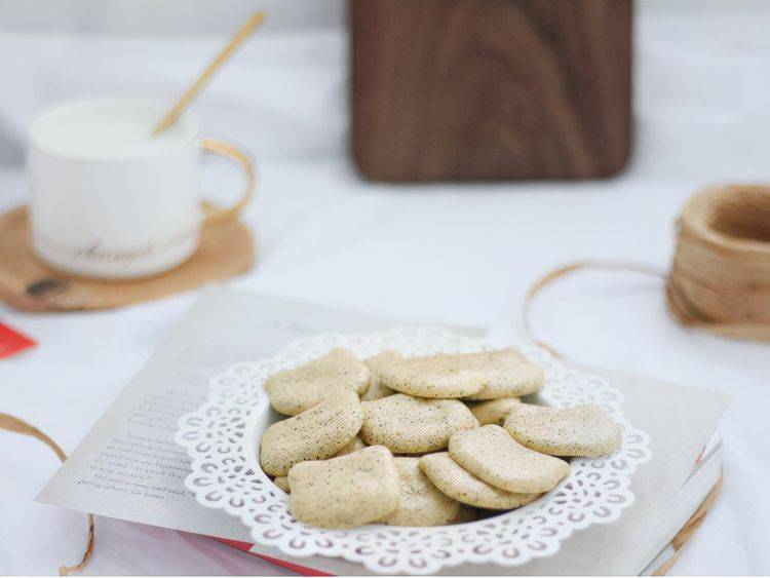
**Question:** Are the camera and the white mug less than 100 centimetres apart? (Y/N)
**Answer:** Y

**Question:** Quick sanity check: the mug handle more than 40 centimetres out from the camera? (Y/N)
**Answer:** Y

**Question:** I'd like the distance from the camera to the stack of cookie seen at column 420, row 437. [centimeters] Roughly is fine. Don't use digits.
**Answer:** sixty-three centimetres

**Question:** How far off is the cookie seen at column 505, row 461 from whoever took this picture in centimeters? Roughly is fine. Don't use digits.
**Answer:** sixty-one centimetres

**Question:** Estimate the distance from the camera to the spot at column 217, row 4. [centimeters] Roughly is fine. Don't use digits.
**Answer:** ninety centimetres

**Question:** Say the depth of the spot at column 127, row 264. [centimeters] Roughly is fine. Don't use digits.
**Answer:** seventy-nine centimetres

